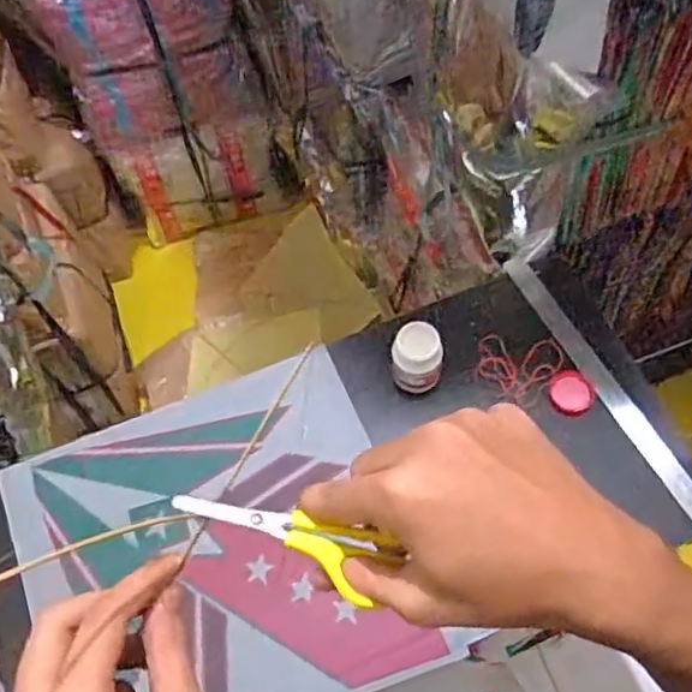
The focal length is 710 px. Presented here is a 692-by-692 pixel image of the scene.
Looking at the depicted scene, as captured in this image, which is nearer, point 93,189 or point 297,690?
point 297,690

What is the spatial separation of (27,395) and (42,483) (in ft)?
0.40

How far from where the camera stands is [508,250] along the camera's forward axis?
38.04 inches

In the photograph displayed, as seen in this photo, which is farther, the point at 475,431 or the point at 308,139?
the point at 308,139

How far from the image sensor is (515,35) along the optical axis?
0.67 m

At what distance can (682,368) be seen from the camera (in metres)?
1.71

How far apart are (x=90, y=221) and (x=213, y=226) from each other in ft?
1.04

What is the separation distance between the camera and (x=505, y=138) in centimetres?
82.3

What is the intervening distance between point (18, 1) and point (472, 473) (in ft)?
4.88

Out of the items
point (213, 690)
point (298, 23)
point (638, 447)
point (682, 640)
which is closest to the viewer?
point (682, 640)

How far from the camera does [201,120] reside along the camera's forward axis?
5.422 ft

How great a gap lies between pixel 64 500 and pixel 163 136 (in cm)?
102.8

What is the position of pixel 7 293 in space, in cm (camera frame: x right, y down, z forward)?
(-43.7, -6.5, 96.3)

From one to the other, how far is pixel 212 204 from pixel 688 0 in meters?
1.32

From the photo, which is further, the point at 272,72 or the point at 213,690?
the point at 272,72

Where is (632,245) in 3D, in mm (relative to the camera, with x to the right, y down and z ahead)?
(437, -152, 1073)

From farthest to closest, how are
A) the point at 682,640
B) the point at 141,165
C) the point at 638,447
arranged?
the point at 141,165, the point at 638,447, the point at 682,640

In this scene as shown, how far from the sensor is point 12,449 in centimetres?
89.8

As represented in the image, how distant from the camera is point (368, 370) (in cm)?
89.8

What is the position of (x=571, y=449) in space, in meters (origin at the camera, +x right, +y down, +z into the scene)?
(0.269, 0.124, 0.826)

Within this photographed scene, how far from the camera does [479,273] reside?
98.8cm

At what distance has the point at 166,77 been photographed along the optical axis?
5.090ft

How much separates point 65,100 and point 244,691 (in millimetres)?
1335
